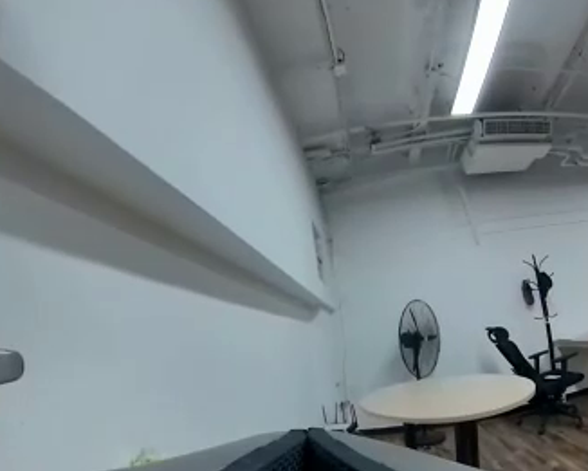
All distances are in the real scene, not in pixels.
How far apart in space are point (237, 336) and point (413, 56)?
248.8cm

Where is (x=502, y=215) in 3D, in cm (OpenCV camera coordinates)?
(249.6, -34.7, 285.1)

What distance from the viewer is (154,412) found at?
50.0cm

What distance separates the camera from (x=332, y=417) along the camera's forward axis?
6.725ft

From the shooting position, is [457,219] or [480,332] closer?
[480,332]

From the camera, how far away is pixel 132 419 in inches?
17.30

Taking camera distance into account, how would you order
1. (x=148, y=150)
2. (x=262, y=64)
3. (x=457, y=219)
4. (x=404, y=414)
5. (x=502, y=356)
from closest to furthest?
(x=148, y=150), (x=404, y=414), (x=262, y=64), (x=502, y=356), (x=457, y=219)

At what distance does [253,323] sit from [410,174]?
299.6cm

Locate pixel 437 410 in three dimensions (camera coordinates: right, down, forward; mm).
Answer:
(623, 723, 914)

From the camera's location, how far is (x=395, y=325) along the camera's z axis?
2.718m

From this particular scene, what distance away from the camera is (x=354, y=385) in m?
2.562

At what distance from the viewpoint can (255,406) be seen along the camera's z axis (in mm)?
962

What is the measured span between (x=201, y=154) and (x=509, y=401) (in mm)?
1438

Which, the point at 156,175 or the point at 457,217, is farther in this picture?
the point at 457,217

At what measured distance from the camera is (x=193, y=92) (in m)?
0.739

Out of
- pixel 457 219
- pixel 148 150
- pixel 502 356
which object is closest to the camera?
pixel 148 150

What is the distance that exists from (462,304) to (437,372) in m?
0.807

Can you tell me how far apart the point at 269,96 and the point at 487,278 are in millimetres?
2825

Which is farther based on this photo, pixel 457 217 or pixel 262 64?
pixel 457 217

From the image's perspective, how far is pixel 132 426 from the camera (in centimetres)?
43.0

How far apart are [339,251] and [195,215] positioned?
2670 mm

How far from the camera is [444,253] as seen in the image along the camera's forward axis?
9.469ft

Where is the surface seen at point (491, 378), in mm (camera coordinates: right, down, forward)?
(1254, 836, 1307)
